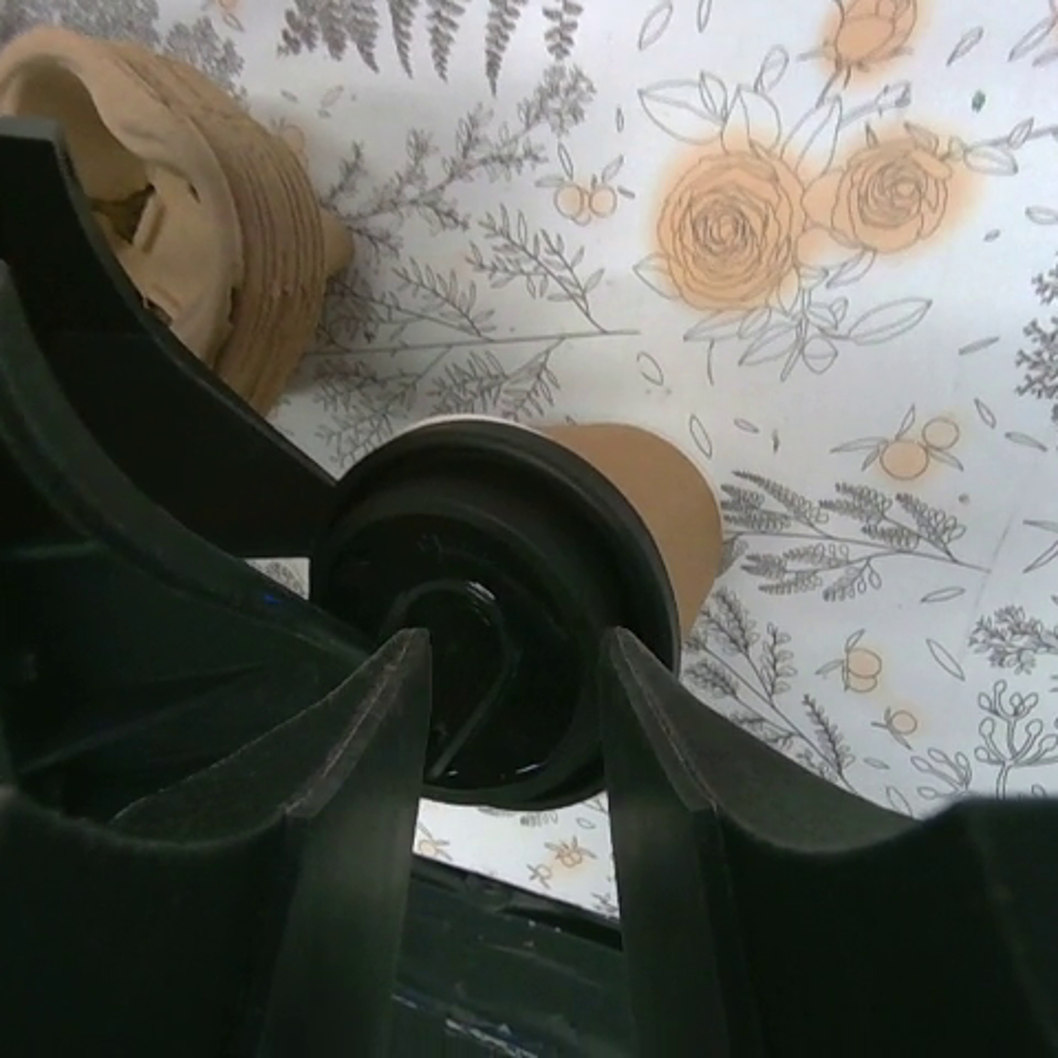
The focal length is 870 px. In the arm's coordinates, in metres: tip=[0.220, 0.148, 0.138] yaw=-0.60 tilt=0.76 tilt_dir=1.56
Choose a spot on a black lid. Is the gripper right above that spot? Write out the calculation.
Black lid: pixel (472, 534)
Going straight down, the gripper lands at: (564, 613)
Offset right in the picture ≈ -0.020 m
Offset up in the picture ≈ 0.014 m
Picture right, in the arm's axes = (cos(yaw), sin(yaw)) = (cos(-0.60), sin(-0.60)) = (0.825, -0.565)
Picture up, in the arm's axes = (-sin(yaw), cos(yaw)) = (0.565, 0.825)
Move = offset right × picture right + offset up × picture up = -0.020 × (0.825, -0.565) + 0.014 × (0.565, 0.825) = (-0.009, 0.023) m
Target = tip + move = (0.220, 0.148) + (-0.009, 0.023) = (0.211, 0.171) m
Length of the move = √((-0.009)² + 0.023²) = 0.025 m
Lined up (within 0.02 m)? 0.025 ≥ 0.02, so no
